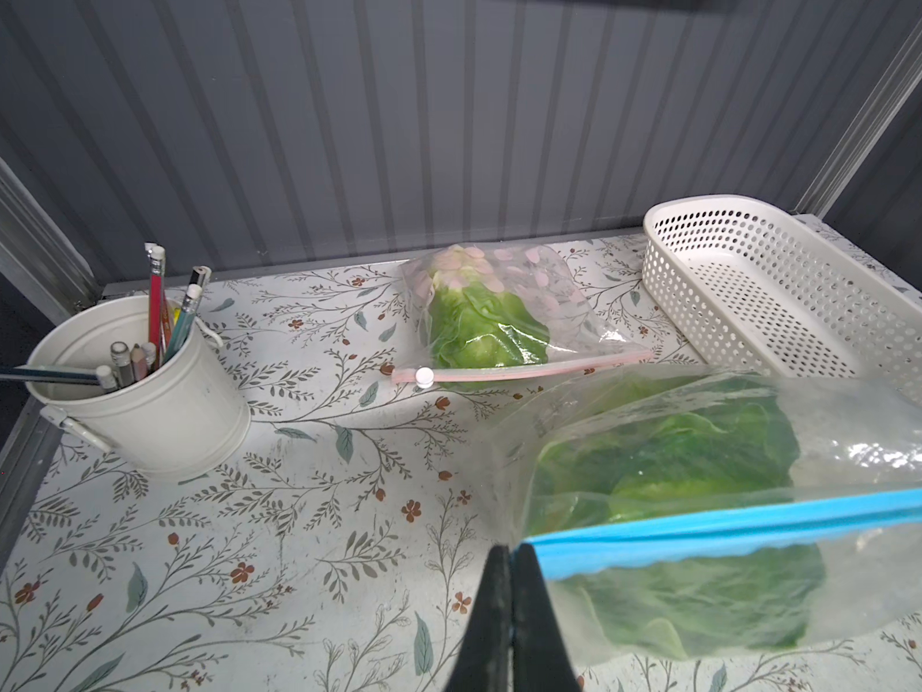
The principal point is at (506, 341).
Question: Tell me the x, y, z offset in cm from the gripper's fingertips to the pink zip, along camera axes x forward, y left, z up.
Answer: 25.2, 9.4, 2.5

